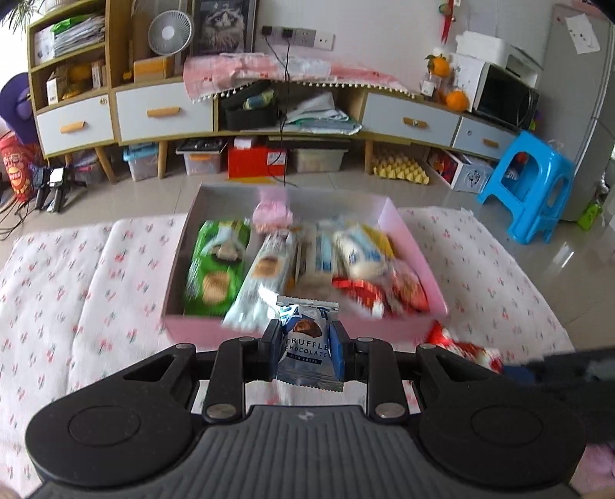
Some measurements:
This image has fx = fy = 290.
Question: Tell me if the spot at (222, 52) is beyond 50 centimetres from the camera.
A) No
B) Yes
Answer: B)

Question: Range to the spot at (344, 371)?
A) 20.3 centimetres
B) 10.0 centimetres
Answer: B)

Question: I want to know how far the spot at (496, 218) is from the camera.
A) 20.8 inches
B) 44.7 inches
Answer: B)

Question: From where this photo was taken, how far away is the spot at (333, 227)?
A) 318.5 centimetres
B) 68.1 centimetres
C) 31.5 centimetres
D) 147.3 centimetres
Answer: C)

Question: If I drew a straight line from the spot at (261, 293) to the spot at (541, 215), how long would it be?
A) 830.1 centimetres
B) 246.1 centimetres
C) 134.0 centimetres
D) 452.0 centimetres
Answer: C)

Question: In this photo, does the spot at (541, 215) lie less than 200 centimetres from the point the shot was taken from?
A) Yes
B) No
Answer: A)

